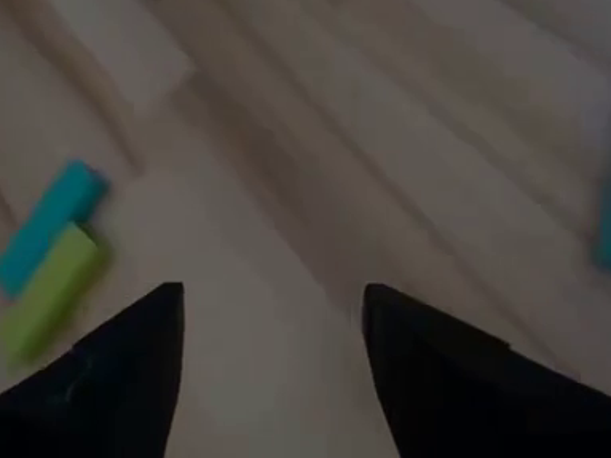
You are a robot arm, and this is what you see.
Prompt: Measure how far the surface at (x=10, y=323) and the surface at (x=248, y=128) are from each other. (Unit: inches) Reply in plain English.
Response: The Euclidean distance from the surface at (x=10, y=323) to the surface at (x=248, y=128) measures 6.2 inches.

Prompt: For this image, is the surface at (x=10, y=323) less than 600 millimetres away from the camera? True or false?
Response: true

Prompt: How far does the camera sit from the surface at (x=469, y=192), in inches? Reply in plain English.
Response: Along the camera's viewing axis, the surface at (x=469, y=192) is 9.0 inches out.

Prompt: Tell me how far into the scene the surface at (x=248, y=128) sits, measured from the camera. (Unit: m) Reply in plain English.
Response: The distance between the lens and the surface at (x=248, y=128) is 0.256 metres.

